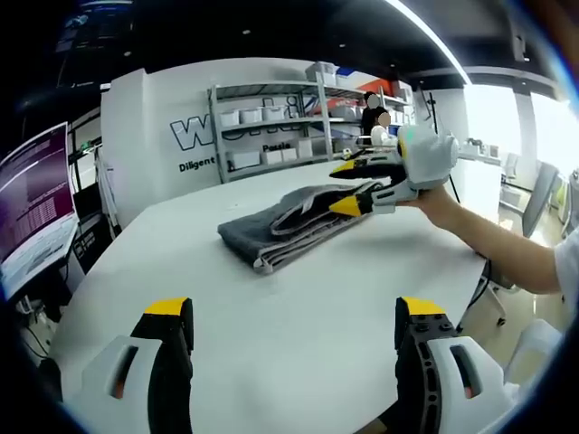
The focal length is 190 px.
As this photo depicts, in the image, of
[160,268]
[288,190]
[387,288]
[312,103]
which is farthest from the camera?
[312,103]

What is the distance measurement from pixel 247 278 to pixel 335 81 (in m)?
3.25

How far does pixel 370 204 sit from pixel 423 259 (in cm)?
11.0

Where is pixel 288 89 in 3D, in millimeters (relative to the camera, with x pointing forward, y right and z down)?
(2515, -78, -1973)

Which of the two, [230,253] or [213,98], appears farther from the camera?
[213,98]

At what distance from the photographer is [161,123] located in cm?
199.0

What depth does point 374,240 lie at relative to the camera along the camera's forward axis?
28.3 cm

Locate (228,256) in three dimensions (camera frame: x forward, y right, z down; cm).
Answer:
(30.2, -10.7, 6.6)

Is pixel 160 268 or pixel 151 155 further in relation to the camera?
pixel 151 155

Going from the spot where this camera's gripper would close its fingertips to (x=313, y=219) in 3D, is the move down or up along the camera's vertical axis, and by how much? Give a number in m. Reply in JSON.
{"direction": "up", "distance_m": 0.047}

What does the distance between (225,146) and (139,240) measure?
245.2 cm

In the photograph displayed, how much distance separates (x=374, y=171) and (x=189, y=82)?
9.968 feet

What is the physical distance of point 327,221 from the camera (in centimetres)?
32.0

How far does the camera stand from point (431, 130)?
16.5cm

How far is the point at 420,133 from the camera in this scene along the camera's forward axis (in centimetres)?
17.5

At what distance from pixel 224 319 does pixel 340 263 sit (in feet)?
0.53

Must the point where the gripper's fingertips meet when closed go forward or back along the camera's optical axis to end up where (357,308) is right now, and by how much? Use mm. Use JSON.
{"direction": "forward", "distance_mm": 44}

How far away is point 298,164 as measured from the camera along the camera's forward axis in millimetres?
2956

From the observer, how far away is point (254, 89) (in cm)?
223.7

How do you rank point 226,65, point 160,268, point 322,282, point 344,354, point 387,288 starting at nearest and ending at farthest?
point 344,354 → point 387,288 → point 322,282 → point 160,268 → point 226,65

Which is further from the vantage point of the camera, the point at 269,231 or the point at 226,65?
the point at 226,65

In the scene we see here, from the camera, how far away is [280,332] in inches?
6.16

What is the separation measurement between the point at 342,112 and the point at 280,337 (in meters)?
3.23

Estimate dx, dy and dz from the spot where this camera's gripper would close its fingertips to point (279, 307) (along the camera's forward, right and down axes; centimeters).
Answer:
(6.3, -1.2, 4.6)

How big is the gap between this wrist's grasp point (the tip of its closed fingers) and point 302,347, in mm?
64

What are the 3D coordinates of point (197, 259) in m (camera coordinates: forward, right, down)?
(0.302, -0.168, 0.076)

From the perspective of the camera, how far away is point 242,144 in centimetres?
266.3
